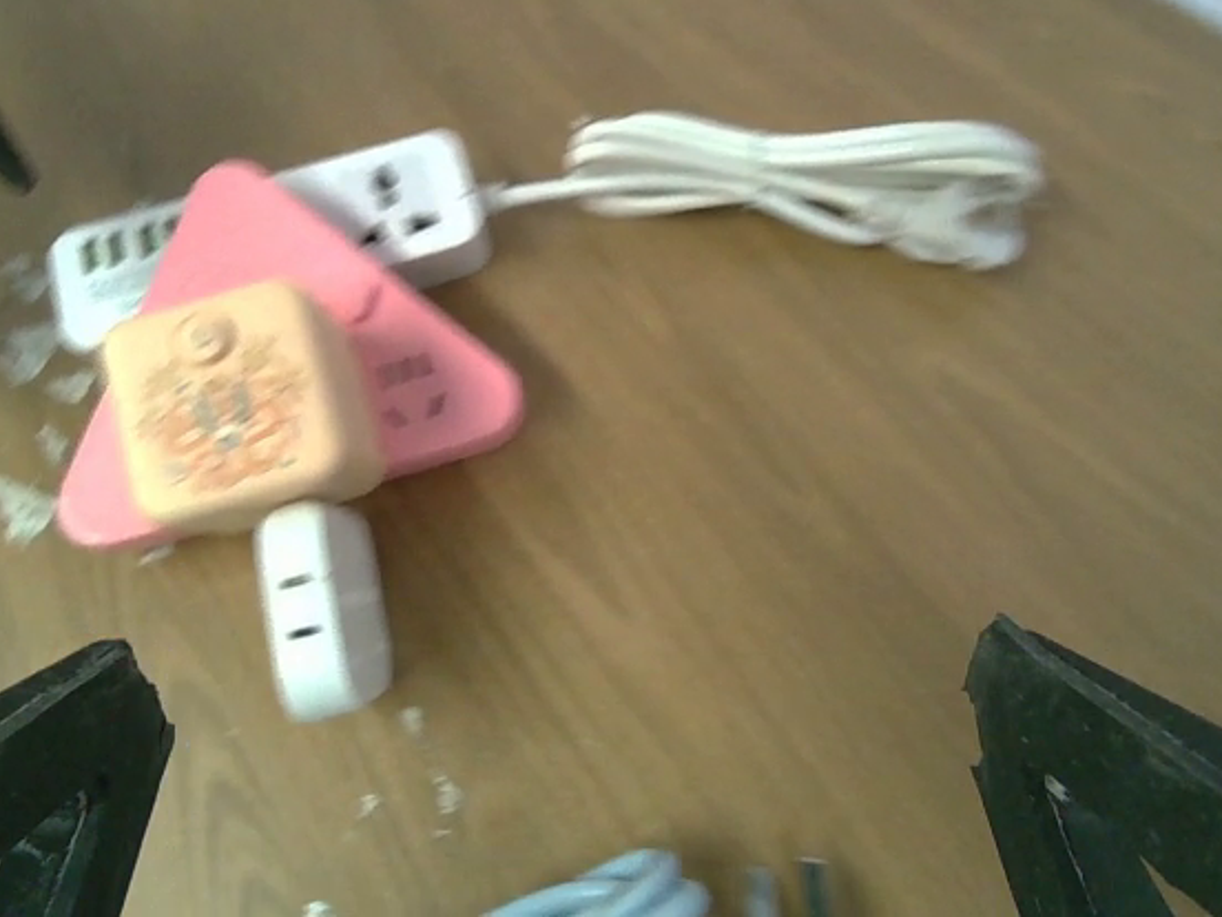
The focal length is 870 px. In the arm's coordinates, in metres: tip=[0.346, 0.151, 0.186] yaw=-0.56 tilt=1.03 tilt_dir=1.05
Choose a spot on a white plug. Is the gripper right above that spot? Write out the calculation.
White plug: at (324, 612)
Where the gripper would land: (610, 840)
Gap right in the picture ≈ -0.067 m
Gap up in the picture ≈ 0.045 m
Picture right, in the arm's axes = (cos(yaw), sin(yaw)) = (cos(-0.56), sin(-0.56)) = (0.847, -0.531)
Picture up, in the arm's axes = (-sin(yaw), cos(yaw)) = (0.531, 0.847)
Move = gap right * picture right + gap up * picture up = -0.067 * (0.847, -0.531) + 0.045 * (0.531, 0.847) = (-0.033, 0.074) m
Goal = tip + move = (0.346, 0.151) + (-0.033, 0.074) = (0.313, 0.225) m
Distance to move = sqrt((-0.033)^2 + 0.074^2) = 0.081 m
Lined up (within 0.02 m)? 0.081 >= 0.02, so no
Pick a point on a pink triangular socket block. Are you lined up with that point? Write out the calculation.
Pink triangular socket block: at (448, 397)
Where the gripper would land: (610, 840)
Gap right in the picture ≈ -0.046 m
Gap up in the picture ≈ 0.127 m
Picture right, in the arm's axes = (cos(yaw), sin(yaw)) = (cos(-0.56), sin(-0.56)) = (0.847, -0.531)
Picture up, in the arm's axes = (-sin(yaw), cos(yaw)) = (0.531, 0.847)
Move = gap right * picture right + gap up * picture up = -0.046 * (0.847, -0.531) + 0.127 * (0.531, 0.847) = (0.028, 0.132) m
Goal = tip + move = (0.346, 0.151) + (0.028, 0.132) = (0.374, 0.283) m
Distance to move = sqrt(0.028^2 + 0.132^2) = 0.135 m
Lined up (within 0.02 m)? 0.135 >= 0.02, so no
